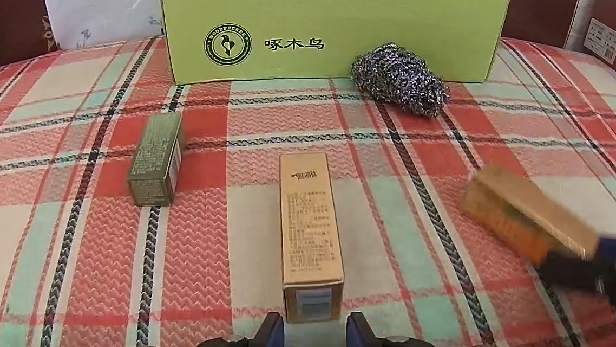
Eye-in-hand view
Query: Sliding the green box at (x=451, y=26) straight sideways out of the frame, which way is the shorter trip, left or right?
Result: Right
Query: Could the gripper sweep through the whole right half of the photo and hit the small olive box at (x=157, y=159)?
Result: No
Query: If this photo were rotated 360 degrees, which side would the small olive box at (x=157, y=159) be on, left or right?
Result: Left
